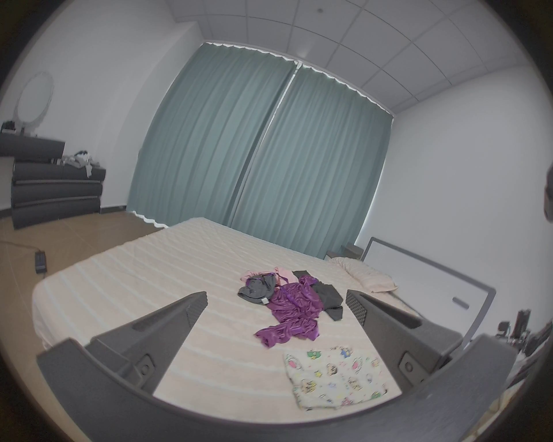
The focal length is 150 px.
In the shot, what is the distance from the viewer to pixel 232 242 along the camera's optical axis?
113.8 cm

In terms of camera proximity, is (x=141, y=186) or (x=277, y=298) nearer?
(x=277, y=298)

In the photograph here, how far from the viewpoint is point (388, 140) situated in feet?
5.890

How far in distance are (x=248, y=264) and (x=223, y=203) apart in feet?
3.681

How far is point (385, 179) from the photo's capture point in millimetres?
1756

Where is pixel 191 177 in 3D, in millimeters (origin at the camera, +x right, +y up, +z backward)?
(-1063, 552, -1683)

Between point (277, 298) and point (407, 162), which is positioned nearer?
point (277, 298)

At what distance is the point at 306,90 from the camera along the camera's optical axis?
1606mm

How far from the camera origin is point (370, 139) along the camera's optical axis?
1774 millimetres

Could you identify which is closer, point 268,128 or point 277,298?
point 277,298

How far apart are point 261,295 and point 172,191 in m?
1.842

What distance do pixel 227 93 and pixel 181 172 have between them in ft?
3.963

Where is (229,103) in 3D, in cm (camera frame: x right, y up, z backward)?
(-59.6, 149.8, -154.7)

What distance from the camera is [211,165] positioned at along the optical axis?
168.0 centimetres

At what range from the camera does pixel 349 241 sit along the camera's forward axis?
6.624ft

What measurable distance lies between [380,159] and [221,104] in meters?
2.317

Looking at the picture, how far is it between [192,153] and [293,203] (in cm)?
142.5

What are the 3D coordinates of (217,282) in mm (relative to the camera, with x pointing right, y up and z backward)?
(-257, -267, -595)

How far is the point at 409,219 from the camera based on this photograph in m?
1.239

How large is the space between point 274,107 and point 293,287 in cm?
198.4

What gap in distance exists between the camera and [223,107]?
1.552m

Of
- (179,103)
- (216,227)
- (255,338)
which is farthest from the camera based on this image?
(179,103)

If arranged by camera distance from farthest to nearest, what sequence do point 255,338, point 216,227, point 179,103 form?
point 179,103
point 216,227
point 255,338
